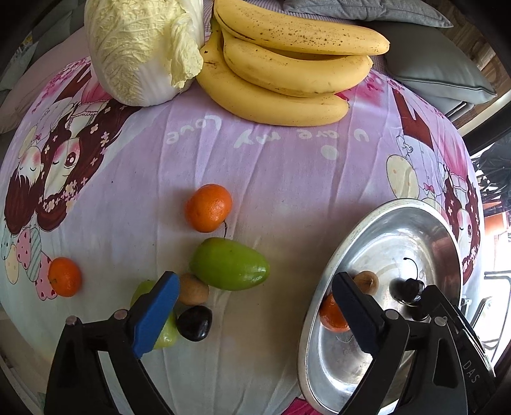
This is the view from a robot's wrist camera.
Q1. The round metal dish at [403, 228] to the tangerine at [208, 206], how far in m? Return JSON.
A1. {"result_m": 0.187}

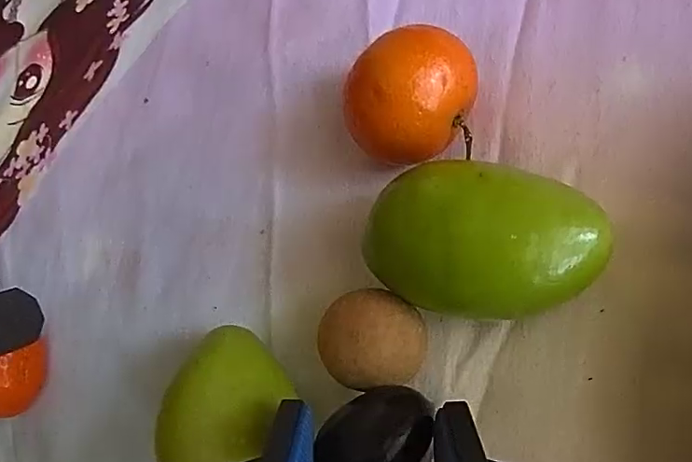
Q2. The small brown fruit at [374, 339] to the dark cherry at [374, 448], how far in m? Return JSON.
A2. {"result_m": 0.025}

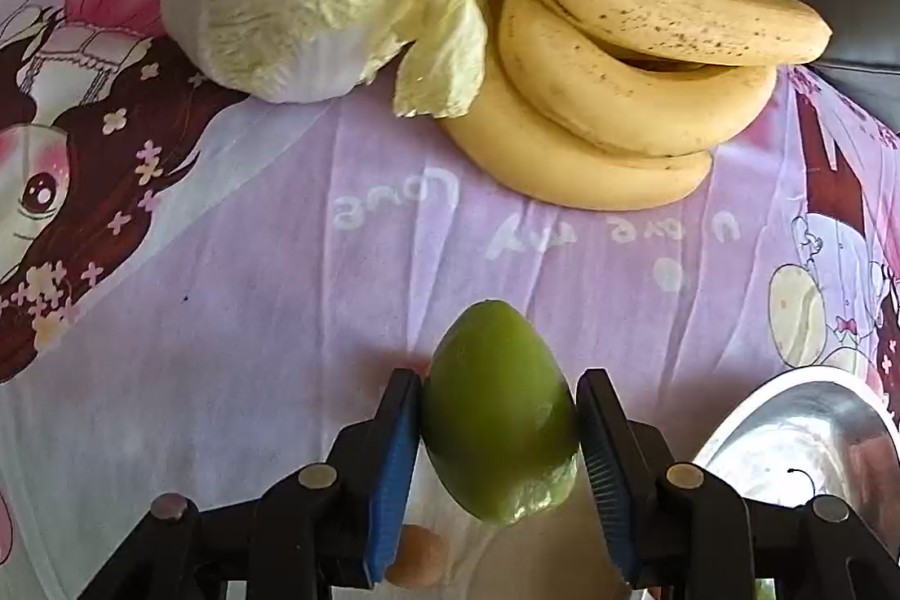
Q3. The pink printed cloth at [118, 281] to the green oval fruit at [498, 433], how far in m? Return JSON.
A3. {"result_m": 0.161}

